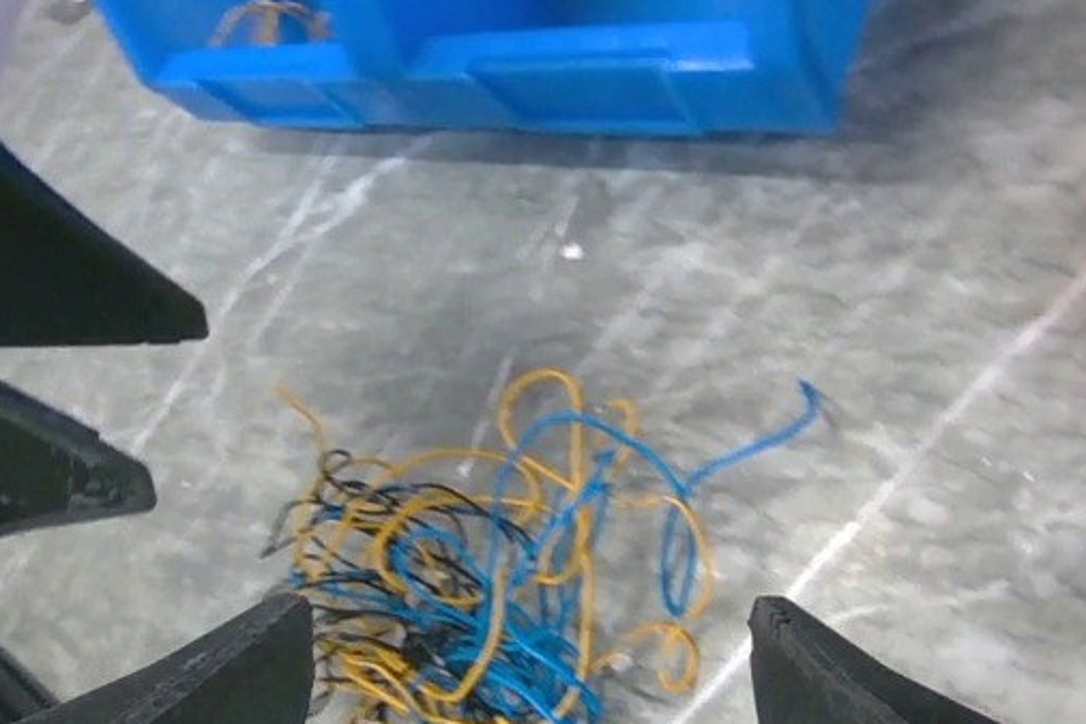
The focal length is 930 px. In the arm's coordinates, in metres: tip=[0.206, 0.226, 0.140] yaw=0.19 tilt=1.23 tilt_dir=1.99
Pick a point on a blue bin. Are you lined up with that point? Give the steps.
Blue bin: at (623, 59)
Where the gripper would land if lowered straight down: (800, 676)
Gap right in the picture ≈ -0.017 m
Gap up in the picture ≈ 0.167 m
Picture right, in the arm's axes = (cos(yaw), sin(yaw)) = (cos(0.19), sin(0.19)) = (0.982, 0.189)
Picture up, in the arm's axes = (-sin(yaw), cos(yaw)) = (-0.189, 0.982)
Move = gap right * picture right + gap up * picture up = -0.017 * (0.982, 0.189) + 0.167 * (-0.189, 0.982) = (-0.048, 0.161) m
New position = tip + move = (0.206, 0.226) + (-0.048, 0.161) = (0.158, 0.387) m
Distance to move = sqrt((-0.048)^2 + 0.161^2) = 0.168 m
Lined up (within 0.02 m)? 0.168 >= 0.02, so no
